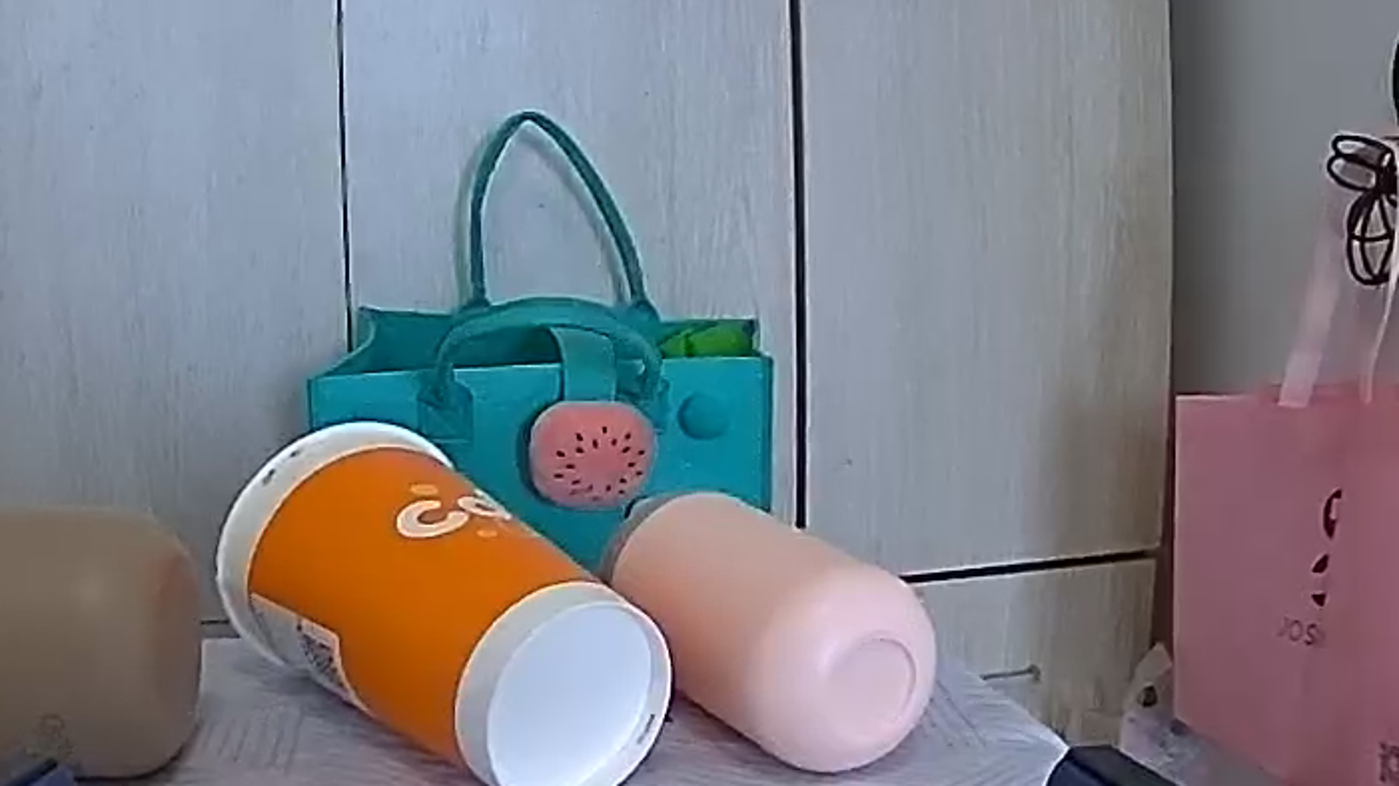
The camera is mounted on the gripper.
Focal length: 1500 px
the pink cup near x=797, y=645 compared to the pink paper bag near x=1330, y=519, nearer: The pink cup.
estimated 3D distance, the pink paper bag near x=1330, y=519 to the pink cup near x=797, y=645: 26 in.
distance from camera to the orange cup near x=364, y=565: 16 in.
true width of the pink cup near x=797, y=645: 2 in.
